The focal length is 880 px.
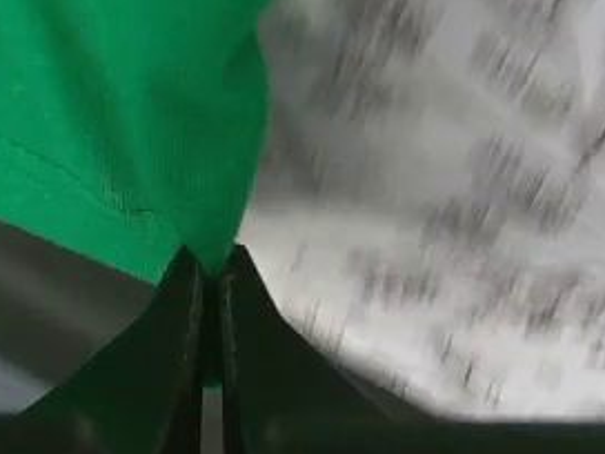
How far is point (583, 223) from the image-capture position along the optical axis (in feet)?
0.452

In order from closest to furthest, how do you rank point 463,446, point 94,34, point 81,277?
point 463,446 → point 94,34 → point 81,277

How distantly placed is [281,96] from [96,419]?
75 mm

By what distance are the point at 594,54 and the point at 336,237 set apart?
0.065 meters

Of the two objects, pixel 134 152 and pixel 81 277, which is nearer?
pixel 134 152

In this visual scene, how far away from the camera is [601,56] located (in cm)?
11.2

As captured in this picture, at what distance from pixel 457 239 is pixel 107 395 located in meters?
0.083

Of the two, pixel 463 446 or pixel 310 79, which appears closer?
pixel 463 446

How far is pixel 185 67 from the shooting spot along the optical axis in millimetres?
125

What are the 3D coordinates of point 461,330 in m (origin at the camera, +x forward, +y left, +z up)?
(0.174, -0.030, -0.020)

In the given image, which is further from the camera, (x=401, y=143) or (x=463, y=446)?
(x=401, y=143)

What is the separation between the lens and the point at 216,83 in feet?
0.418

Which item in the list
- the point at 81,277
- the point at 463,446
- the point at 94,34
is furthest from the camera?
the point at 81,277

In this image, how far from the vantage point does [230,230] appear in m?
0.140

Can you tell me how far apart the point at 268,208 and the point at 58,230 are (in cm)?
4.9

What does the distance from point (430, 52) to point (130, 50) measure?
44 mm

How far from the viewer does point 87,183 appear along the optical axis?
0.169 metres

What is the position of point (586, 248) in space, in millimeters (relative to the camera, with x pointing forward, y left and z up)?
(142, -44, -3)

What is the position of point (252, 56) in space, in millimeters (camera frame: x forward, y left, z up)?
(128, 7, 25)

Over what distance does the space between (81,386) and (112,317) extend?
0.474ft

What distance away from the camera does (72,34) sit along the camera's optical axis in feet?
0.446

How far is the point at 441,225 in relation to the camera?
151mm

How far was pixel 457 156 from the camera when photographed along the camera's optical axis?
13.6 centimetres
